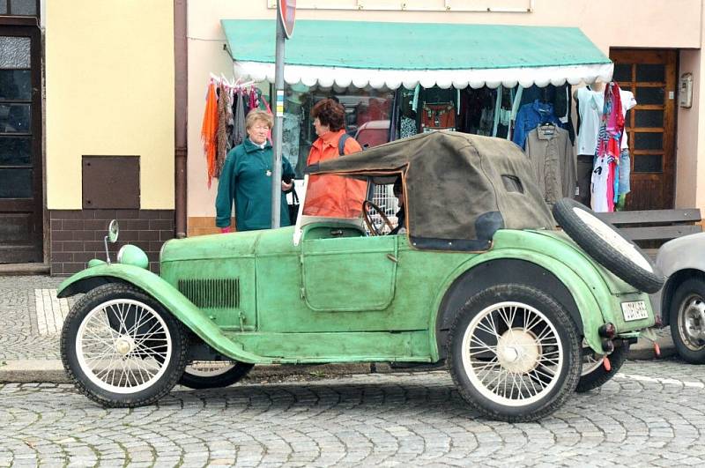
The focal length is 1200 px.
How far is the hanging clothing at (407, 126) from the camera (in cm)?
1414.1
